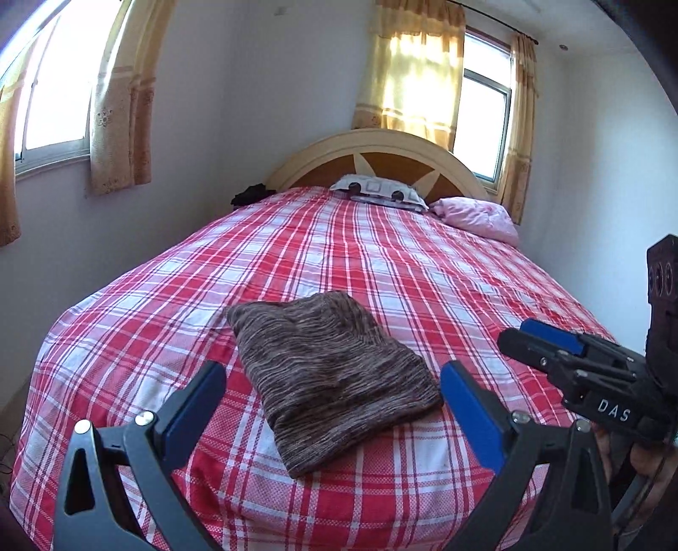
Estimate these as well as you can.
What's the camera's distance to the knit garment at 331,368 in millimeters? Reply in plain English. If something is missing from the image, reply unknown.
The camera is separated from the knit garment at 331,368 by 302 millimetres.
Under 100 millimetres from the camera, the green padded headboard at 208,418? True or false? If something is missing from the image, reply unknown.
unknown
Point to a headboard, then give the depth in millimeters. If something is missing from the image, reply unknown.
373,148, 1693 millimetres
